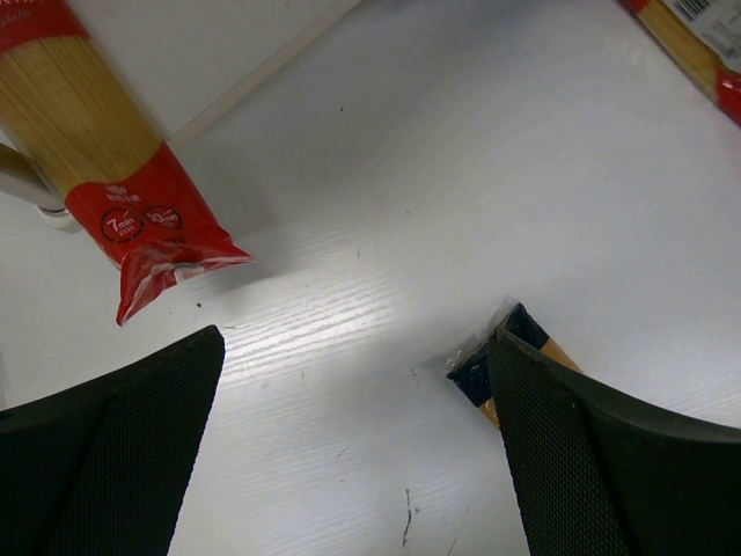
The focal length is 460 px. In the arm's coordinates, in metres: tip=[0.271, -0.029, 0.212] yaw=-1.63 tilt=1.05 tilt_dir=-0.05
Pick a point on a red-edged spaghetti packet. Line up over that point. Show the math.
Red-edged spaghetti packet: at (67, 112)
Going straight down, the gripper lands at: (363, 347)
Offset right in the image ≈ -0.171 m
Offset up in the image ≈ 0.129 m
Image right, in the arm's axes = (cos(yaw), sin(yaw)) = (cos(-1.63), sin(-1.63)) = (-0.059, -0.998)
Image up, in the arm's axes = (-sin(yaw), cos(yaw)) = (0.998, -0.059)
Move = offset right · image right + offset up · image up = -0.171 · (-0.059, -0.998) + 0.129 · (0.998, -0.059) = (0.139, 0.163) m
Goal = tip + move = (0.271, -0.029) + (0.139, 0.163) = (0.410, 0.134) m
Length of the move = √(0.139² + 0.163²) = 0.214 m
Already lined up (within 0.02 m)? 0.214 ≥ 0.02, so no
